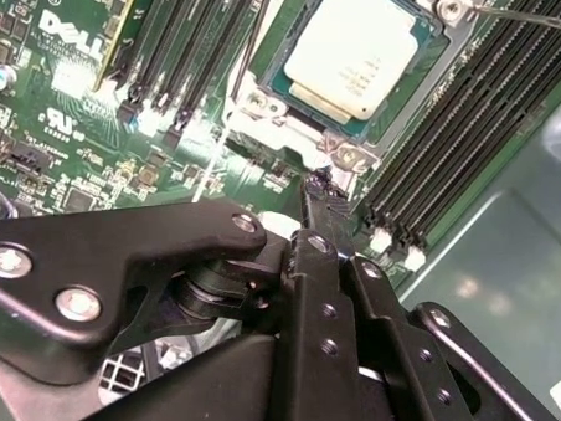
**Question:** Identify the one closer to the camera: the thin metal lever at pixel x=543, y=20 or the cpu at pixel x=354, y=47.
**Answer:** thin metal lever

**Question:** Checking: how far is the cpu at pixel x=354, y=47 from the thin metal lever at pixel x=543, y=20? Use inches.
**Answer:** 2.7

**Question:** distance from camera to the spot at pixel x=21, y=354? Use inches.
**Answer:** 2.5

